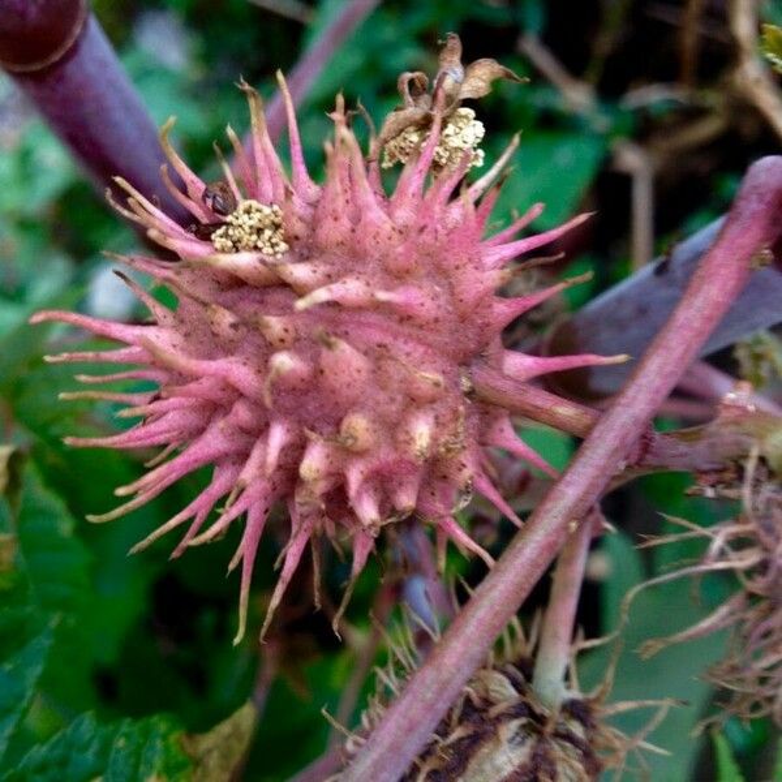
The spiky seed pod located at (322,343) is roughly 1.1 in across.
